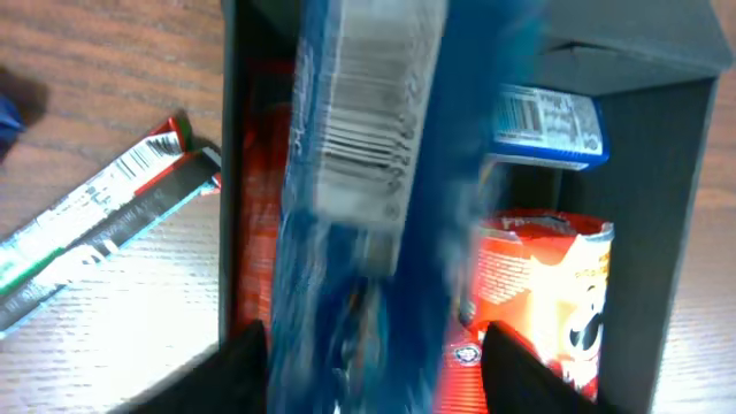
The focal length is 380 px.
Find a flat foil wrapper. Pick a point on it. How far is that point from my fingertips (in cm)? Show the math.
Where the fingertips would meet: pixel (366, 339), depth ≈ 9.5 cm
Flat foil wrapper: pixel (105, 219), depth ≈ 15.2 cm
Forward = object depth − fingertip depth = 15.2 − 9.5 = 5.7 cm
Right of the fingertips ≈ -10.8 cm
Down from the fingertips ≈ -2.9 cm
Straight-line distance = √(forward² + right² + down²) = √(5.7² + (-10.8)² + (-2.9)²) = 12.6 cm
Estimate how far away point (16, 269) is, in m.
0.15
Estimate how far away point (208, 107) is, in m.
0.17
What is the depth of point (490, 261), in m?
0.17
